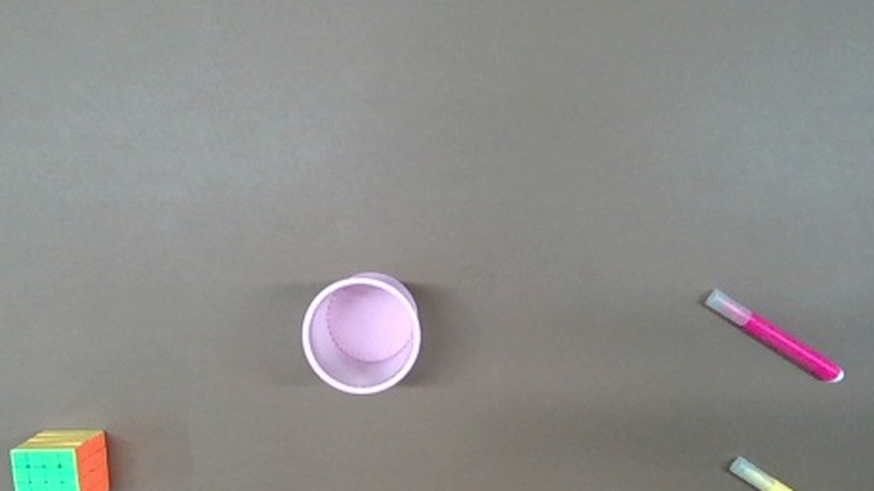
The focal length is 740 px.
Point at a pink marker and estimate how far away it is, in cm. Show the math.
Location: (768, 333)
Opposite edges: (707, 297), (840, 379)
Apparent span = √((840 - 707)² + (379 - 297)²) = 156 px
Actual span ≈ 13.3 cm
Depth = focal length × actual span / apparent span = 740 × 13.3 / 156 = 63.1 cm
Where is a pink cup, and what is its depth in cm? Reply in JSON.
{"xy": [362, 324], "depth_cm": 65.3}
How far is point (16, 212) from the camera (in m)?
0.67
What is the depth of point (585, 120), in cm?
61.6
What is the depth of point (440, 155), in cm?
62.9
